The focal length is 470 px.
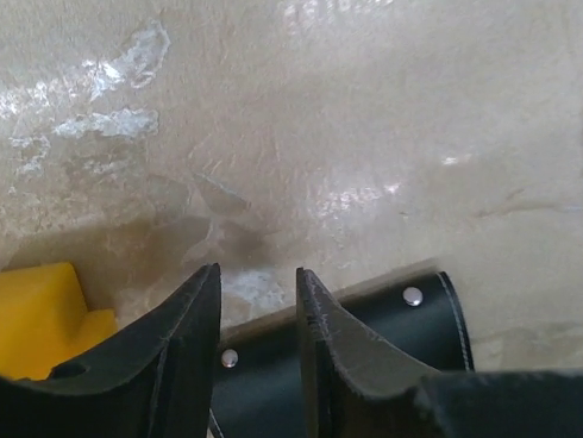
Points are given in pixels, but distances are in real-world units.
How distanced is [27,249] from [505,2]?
187mm

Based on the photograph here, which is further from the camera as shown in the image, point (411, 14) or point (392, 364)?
point (411, 14)

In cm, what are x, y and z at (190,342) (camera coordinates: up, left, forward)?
(-2.5, 2.1, 9.6)

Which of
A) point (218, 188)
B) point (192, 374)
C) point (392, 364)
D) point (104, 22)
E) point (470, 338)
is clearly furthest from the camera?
point (470, 338)

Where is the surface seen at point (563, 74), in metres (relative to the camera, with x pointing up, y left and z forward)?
(0.051, -0.097, 0.163)

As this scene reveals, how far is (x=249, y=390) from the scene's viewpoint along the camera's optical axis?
0.176 metres

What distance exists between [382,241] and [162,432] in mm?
121

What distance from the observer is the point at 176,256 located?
0.565 ft

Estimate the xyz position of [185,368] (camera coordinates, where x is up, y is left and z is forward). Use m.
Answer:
(-0.029, 0.021, 0.091)

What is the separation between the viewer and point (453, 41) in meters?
0.155

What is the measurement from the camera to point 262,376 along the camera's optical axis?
0.579 feet

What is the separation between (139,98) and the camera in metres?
0.150

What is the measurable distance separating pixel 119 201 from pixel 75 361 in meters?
0.094

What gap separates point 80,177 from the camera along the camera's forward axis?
158mm

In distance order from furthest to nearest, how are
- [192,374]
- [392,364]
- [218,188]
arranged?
[218,188] > [192,374] > [392,364]

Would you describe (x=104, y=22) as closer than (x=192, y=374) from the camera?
No

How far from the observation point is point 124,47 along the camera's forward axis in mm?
144

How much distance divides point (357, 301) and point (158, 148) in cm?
9.3

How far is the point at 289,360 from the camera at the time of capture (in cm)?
17.7

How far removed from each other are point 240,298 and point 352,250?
0.047m

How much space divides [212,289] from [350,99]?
3.14 inches

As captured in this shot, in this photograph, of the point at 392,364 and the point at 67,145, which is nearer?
the point at 392,364

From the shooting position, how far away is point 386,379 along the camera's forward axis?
0.222ft
